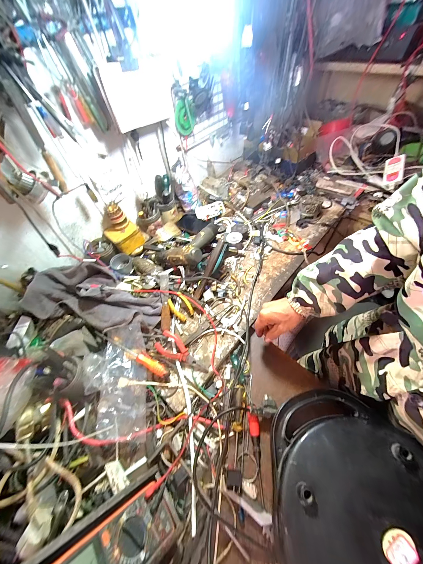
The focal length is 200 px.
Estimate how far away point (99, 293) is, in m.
0.51
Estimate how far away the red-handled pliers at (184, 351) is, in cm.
51.2
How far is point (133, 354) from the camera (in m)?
0.51
